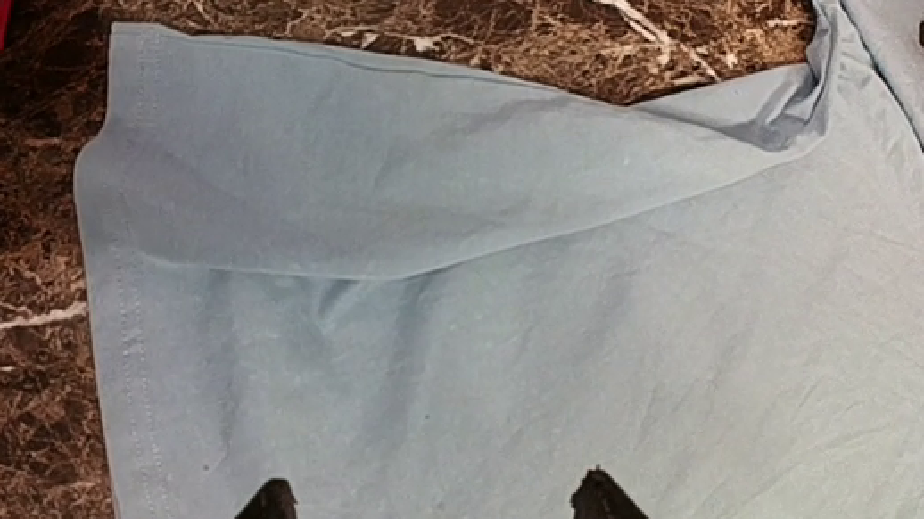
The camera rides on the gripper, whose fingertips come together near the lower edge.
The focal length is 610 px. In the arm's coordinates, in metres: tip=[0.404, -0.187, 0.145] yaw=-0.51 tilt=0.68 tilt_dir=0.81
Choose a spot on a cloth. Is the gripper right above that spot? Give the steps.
Cloth: at (582, 286)
Going straight down, the gripper lands at: (371, 411)
Offset right in the picture ≈ 0.084 m
Offset up in the picture ≈ 0.045 m
Picture right, in the arm's axes = (cos(yaw), sin(yaw)) = (cos(-0.51), sin(-0.51)) = (0.873, -0.488)
Picture up, in the arm's axes = (-sin(yaw), cos(yaw)) = (0.488, 0.873)
Move = offset right * picture right + offset up * picture up = 0.084 * (0.873, -0.488) + 0.045 * (0.488, 0.873) = (0.095, -0.002) m
Target = tip + move = (0.404, -0.187) + (0.095, -0.002) = (0.499, -0.189) m
Distance to move = sqrt(0.095^2 + (-0.002)^2) = 0.095 m
Lined up (within 0.02 m)? 0.095 >= 0.02, so no
